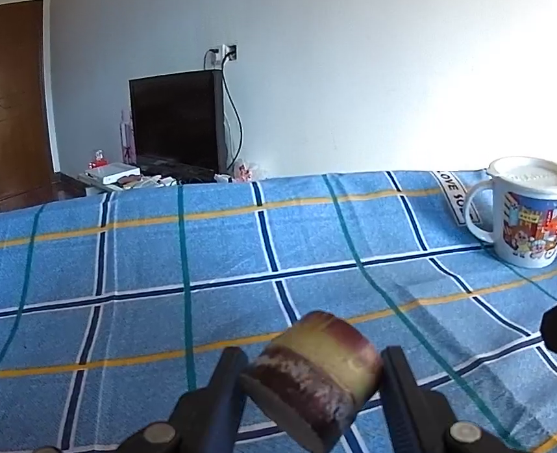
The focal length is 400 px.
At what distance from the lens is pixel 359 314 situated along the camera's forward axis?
28.7 centimetres

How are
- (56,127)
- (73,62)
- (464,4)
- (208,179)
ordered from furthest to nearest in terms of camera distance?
(56,127), (73,62), (208,179), (464,4)

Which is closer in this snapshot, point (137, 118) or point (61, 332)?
point (61, 332)

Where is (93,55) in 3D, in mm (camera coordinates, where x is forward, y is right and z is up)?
(2638, -1442, 1332)

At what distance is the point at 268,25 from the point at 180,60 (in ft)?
2.087

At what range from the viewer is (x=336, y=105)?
4.395 ft

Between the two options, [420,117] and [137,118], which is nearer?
[420,117]

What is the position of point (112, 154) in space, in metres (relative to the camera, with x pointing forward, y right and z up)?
(2.721, -1.225, 0.542)

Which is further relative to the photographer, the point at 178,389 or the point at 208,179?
the point at 208,179

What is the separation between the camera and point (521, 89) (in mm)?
889

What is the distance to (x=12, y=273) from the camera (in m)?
0.312

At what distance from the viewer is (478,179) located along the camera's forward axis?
453mm

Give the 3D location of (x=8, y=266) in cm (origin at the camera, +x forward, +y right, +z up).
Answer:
(31.6, -26.0, -3.2)

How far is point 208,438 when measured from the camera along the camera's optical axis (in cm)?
7.5

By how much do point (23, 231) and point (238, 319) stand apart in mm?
244

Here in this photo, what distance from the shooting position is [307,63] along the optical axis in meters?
1.373

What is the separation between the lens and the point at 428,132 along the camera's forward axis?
113.6 cm

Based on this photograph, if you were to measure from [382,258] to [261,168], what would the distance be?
134.0 centimetres

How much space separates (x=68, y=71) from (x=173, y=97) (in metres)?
2.222

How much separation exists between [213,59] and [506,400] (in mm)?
1747

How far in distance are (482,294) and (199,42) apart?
5.949 ft

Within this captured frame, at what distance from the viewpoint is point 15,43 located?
312.5 centimetres

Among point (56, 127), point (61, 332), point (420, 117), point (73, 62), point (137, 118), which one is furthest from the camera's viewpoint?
point (56, 127)
